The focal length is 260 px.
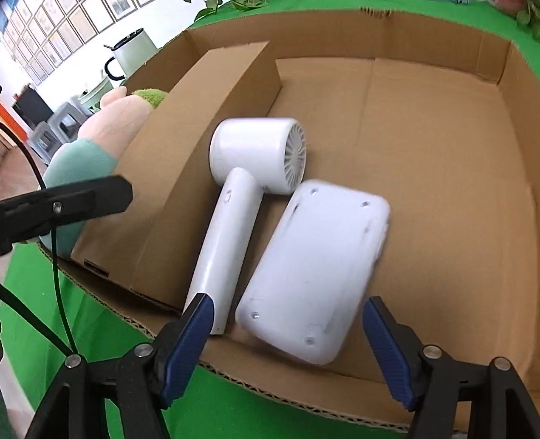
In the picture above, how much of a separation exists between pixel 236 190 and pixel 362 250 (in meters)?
0.087

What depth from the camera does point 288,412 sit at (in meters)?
0.137

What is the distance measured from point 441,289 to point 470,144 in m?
0.147

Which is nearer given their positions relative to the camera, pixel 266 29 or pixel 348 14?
pixel 348 14

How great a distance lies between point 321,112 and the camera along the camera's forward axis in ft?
0.819

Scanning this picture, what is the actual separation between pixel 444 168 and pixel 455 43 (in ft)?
0.695

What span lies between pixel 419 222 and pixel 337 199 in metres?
0.070

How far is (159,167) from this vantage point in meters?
0.165

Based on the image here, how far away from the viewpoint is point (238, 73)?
0.686 feet

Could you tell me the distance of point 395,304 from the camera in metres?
0.150

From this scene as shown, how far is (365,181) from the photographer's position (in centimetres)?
19.8

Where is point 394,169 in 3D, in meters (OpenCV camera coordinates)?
(0.102, -0.042, 0.197)

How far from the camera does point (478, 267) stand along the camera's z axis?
14.2 centimetres

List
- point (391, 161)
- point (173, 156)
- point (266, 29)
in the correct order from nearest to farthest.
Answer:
point (173, 156), point (391, 161), point (266, 29)

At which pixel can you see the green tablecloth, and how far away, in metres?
[242,422], 0.142 metres

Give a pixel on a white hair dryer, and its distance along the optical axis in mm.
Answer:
[252, 185], 173 mm

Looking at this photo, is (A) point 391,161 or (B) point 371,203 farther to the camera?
(A) point 391,161

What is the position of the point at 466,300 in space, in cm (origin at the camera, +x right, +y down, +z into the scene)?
(13.4, 5.5, 13.5)

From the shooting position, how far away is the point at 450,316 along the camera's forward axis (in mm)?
134
